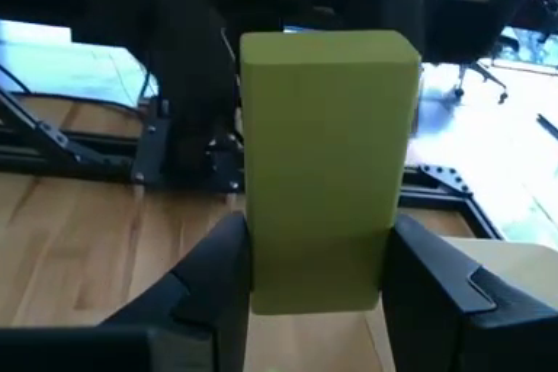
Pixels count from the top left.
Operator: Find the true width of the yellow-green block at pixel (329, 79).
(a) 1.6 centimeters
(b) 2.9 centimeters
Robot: b
